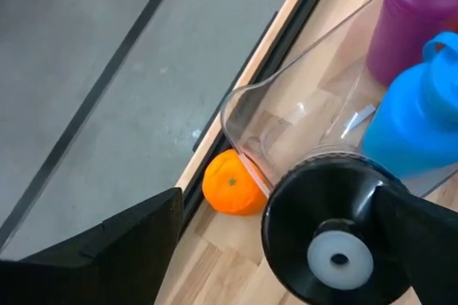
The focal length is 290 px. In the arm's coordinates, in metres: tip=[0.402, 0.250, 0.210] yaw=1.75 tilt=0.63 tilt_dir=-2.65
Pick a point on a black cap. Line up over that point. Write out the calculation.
Black cap: at (304, 209)
Going straight down, the gripper lands at: (286, 199)
Gap right in the picture ≈ 0.007 m
Gap up in the picture ≈ -0.004 m
Picture right, in the arm's axes = (cos(yaw), sin(yaw)) = (cos(1.75), sin(1.75)) = (-0.178, 0.984)
Picture up, in the arm's axes = (-sin(yaw), cos(yaw)) = (-0.984, -0.178)
Move = gap right × picture right + gap up × picture up = 0.007 × (-0.178, 0.984) + (-0.004) × (-0.984, -0.178) = (0.003, 0.008) m
Target = tip + move = (0.402, 0.250) + (0.003, 0.008) = (0.405, 0.258) m
Distance to move = √(0.003² + 0.008²) = 0.009 m
Lined up to begin with (within 0.02 m)? 0.009 < 0.02, so yes
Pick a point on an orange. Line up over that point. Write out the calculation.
Orange: at (229, 182)
Going straight down, the gripper lands at: (286, 199)
Gap right in the picture ≈ -0.079 m
Gap up in the picture ≈ 0.029 m
Picture right, in the arm's axes = (cos(yaw), sin(yaw)) = (cos(1.75), sin(1.75)) = (-0.178, 0.984)
Picture up, in the arm's axes = (-sin(yaw), cos(yaw)) = (-0.984, -0.178)
Move = gap right × picture right + gap up × picture up = -0.079 × (-0.178, 0.984) + 0.029 × (-0.984, -0.178) = (-0.014, -0.083) m
Target = tip + move = (0.402, 0.250) + (-0.014, -0.083) = (0.388, 0.167) m
Distance to move = √((-0.014)² + (-0.083)²) = 0.084 m
Lined up to begin with (within 0.02 m)? 0.084 ≥ 0.02, so no
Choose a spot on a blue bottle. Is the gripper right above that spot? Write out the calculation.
Blue bottle: at (441, 110)
Going straight down, the gripper lands at: (286, 199)
Gap right in the picture ≈ 0.079 m
Gap up in the picture ≈ 0.048 m
Picture right, in the arm's axes = (cos(yaw), sin(yaw)) = (cos(1.75), sin(1.75)) = (-0.178, 0.984)
Picture up, in the arm's axes = (-sin(yaw), cos(yaw)) = (-0.984, -0.178)
Move = gap right × picture right + gap up × picture up = 0.079 × (-0.178, 0.984) + 0.048 × (-0.984, -0.178) = (-0.061, 0.069) m
Target = tip + move = (0.402, 0.250) + (-0.061, 0.069) = (0.341, 0.319) m
Distance to move = √((-0.061)² + 0.069²) = 0.092 m
Lined up (within 0.02 m)? 0.092 ≥ 0.02, so no
